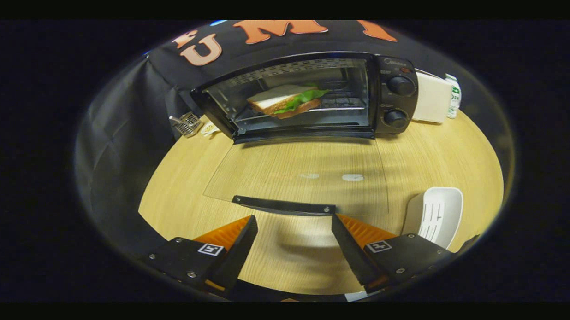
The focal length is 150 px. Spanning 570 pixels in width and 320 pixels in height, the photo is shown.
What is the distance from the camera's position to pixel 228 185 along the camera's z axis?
288 mm

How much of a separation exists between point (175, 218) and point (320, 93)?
45.1cm

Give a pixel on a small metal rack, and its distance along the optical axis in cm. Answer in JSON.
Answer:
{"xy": [187, 123], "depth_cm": 56.7}

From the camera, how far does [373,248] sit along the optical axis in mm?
64

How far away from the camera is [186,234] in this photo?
0.236 meters

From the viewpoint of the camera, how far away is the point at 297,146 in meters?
0.299

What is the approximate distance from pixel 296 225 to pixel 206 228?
0.180m

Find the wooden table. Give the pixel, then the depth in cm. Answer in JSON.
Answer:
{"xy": [187, 179], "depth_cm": 35.7}

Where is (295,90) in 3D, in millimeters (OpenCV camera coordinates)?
(18, -152, 258)

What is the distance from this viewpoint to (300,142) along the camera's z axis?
30.2 centimetres

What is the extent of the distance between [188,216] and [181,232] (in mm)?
51

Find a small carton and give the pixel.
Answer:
(453, 96)

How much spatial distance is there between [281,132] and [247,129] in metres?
0.100

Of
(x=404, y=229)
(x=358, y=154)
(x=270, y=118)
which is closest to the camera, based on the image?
(x=404, y=229)

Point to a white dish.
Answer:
(436, 216)

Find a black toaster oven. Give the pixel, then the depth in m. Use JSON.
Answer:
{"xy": [312, 94], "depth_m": 0.231}

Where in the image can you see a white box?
(432, 103)

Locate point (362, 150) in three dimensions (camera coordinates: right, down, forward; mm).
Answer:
(135, -20, 241)

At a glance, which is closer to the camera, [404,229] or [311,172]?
[404,229]

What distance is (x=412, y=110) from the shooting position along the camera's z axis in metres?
0.155

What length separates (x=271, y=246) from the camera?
0.597ft

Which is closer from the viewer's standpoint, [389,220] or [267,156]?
[389,220]

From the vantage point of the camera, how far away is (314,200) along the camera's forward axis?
211 mm
